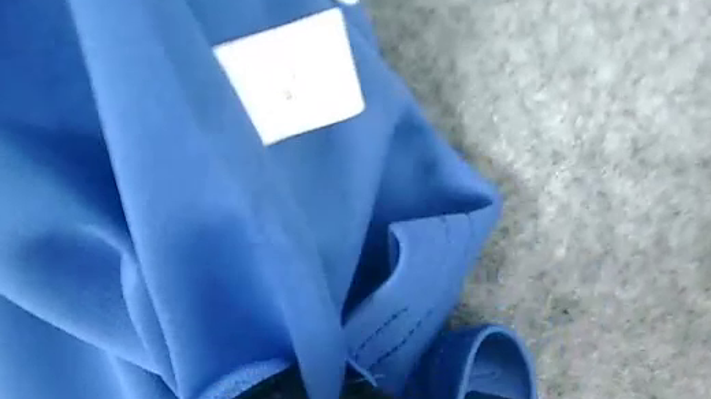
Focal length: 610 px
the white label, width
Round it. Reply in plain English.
The breadth of the white label is about 2 centimeters.
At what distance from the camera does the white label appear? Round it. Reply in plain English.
The z-distance from the camera to the white label is 12 centimeters.
